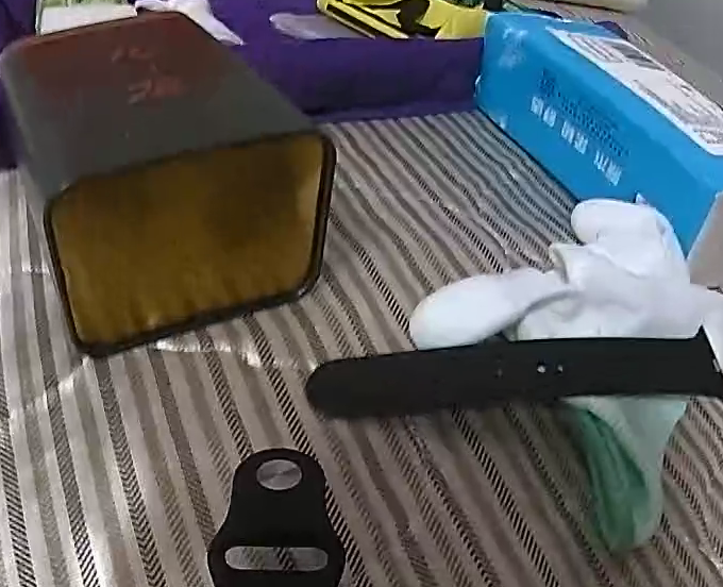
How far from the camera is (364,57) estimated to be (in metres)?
0.298

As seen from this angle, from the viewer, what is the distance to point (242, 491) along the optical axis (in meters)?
0.140

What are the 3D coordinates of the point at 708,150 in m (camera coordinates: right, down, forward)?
(0.140, -0.064, 0.234)

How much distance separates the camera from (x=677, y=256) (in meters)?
0.228

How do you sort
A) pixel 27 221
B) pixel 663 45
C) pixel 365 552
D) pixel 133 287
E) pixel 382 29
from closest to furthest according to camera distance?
pixel 365 552
pixel 133 287
pixel 27 221
pixel 382 29
pixel 663 45

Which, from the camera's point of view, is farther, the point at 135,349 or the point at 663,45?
the point at 663,45

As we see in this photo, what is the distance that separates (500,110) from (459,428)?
199 millimetres

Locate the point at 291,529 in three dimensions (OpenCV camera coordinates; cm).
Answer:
(-1.4, 5.0, 13.2)

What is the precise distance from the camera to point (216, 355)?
0.192 metres

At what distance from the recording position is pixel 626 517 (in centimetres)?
16.2

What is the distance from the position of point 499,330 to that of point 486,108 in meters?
0.182

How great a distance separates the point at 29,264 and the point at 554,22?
10.93 inches

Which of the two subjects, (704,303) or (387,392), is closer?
(387,392)

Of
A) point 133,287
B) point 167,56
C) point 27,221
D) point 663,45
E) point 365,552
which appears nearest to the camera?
point 365,552

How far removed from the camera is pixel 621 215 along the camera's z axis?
246 mm

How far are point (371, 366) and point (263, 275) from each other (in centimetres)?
4.3

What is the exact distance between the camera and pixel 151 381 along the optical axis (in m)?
0.181

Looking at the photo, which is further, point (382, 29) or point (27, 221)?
point (382, 29)

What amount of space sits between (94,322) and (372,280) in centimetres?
9.6

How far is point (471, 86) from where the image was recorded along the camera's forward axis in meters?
0.338

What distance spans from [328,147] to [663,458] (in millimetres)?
142

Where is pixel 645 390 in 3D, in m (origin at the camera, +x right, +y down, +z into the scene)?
(0.087, 0.025, 0.185)

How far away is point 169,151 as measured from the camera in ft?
0.515
